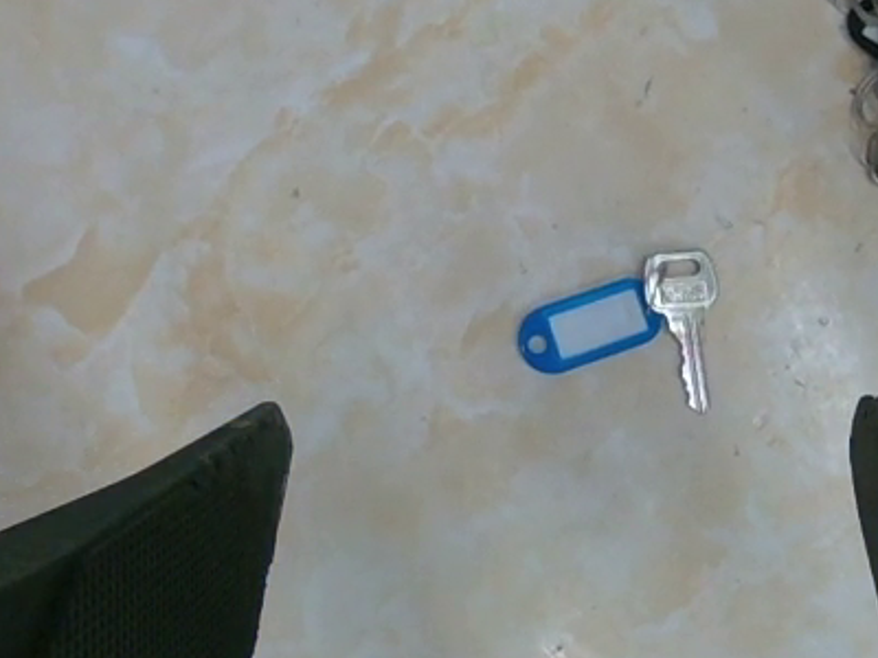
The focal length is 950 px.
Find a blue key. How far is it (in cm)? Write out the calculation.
Pixel: (595, 323)
Opposite edges: (520, 351), (646, 306)
Size in pixels = sqrt((646 - 520)**2 + (351 - 306)**2) = 134 px
Physical size ~ 4.3 cm
Depth = focal length * physical size / size in pixels = 950 * 4.3 / 134 = 30.5 cm
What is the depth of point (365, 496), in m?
0.294
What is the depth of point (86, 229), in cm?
29.8
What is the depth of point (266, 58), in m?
0.311
